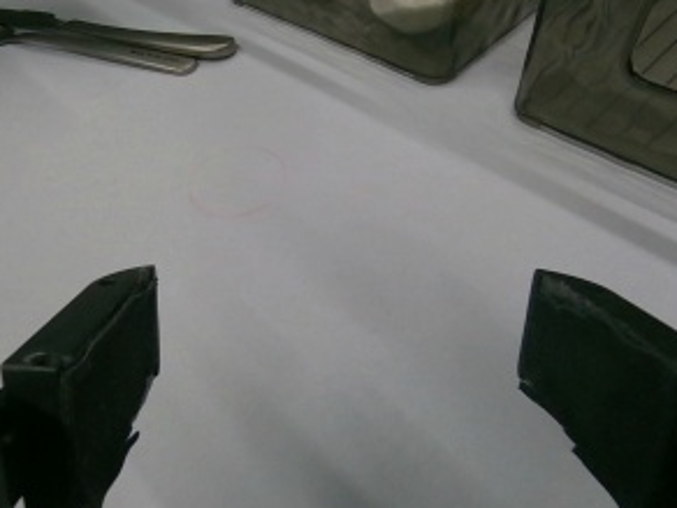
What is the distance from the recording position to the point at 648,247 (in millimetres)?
162

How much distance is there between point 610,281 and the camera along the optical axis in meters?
0.156

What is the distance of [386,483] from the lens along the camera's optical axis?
12.6 centimetres

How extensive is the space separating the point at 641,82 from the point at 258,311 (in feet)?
0.462

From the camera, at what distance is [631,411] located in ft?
0.244

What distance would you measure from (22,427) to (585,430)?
8.3cm

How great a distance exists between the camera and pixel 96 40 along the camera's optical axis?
26.2 cm

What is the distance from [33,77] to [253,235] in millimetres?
176

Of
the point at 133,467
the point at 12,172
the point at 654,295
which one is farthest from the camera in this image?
the point at 12,172

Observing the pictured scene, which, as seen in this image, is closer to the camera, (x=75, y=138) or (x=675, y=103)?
(x=675, y=103)

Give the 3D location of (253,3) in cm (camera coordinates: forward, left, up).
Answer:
(27.1, 4.6, 13.6)

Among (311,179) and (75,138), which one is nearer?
(311,179)

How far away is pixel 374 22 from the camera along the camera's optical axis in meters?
0.223

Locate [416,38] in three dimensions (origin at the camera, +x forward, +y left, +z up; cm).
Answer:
(21.5, -3.2, 9.0)

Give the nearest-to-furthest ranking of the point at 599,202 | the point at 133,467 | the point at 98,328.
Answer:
the point at 98,328 → the point at 133,467 → the point at 599,202

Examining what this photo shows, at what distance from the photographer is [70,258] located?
0.178 metres

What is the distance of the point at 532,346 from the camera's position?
9.8 cm

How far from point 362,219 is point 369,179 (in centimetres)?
1.9

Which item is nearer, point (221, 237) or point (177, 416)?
point (177, 416)

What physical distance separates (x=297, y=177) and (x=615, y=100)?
11.1 centimetres

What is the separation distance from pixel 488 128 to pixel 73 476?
0.606ft

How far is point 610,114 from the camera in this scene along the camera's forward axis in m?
0.182

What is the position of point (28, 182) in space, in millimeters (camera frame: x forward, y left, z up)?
(205, 134, 31)
